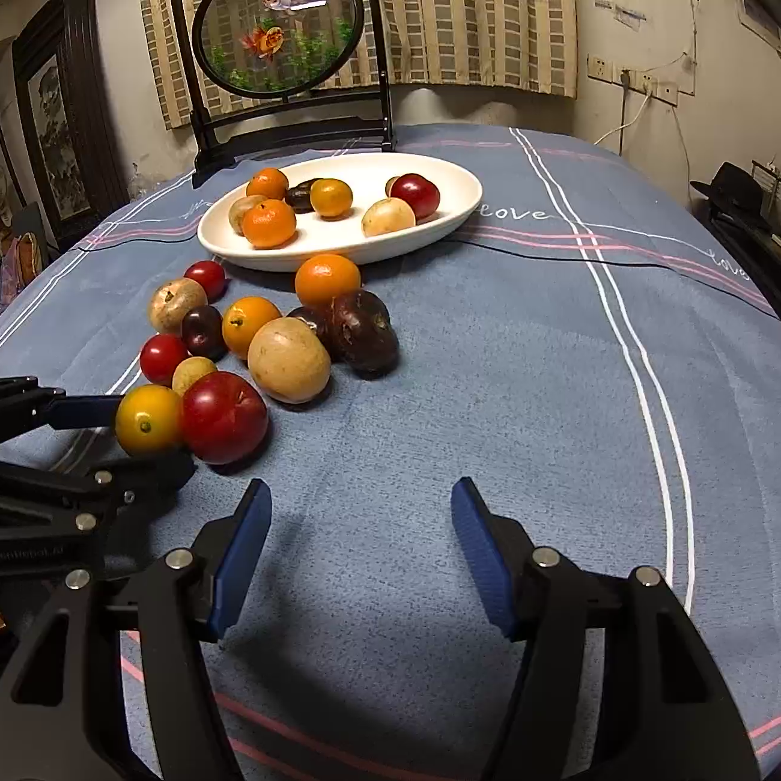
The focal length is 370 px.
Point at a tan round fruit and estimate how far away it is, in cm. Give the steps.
Location: (289, 364)
Endpoints: (262, 326), (312, 398)
Apparent span = √((312 − 262)² + (398 − 326)²) = 88 px
True span ≈ 4.0 cm
Distance from the camera = focal length × true span / apparent span = 370 × 4.0 / 88 = 16.8 cm
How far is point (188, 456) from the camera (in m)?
0.151
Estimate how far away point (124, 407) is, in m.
0.143
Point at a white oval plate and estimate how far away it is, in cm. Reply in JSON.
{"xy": [366, 172], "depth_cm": 36.6}
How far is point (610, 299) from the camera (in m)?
0.204
